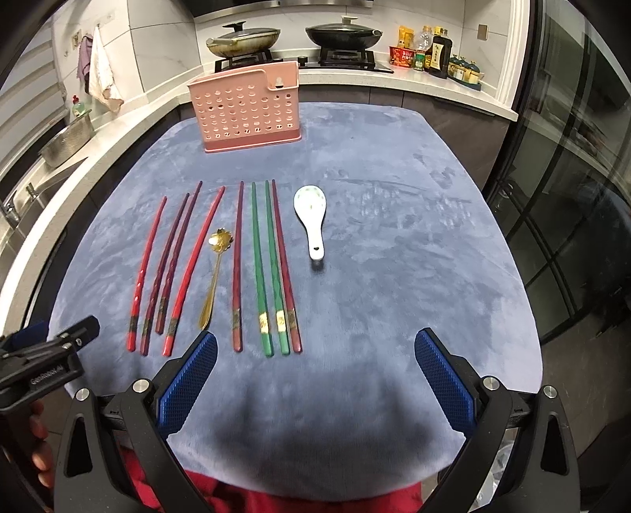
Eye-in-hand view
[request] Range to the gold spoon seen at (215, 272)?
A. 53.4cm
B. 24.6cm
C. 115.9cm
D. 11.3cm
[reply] B
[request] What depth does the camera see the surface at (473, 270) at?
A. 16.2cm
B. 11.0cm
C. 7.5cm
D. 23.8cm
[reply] D
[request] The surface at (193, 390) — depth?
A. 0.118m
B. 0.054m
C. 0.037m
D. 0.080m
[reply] D
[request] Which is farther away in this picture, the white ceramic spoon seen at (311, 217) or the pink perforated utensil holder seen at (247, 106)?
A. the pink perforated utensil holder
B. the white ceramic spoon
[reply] A
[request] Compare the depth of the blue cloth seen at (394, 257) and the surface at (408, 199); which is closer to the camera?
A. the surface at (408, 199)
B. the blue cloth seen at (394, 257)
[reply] B
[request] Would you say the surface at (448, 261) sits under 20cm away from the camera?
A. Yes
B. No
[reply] B
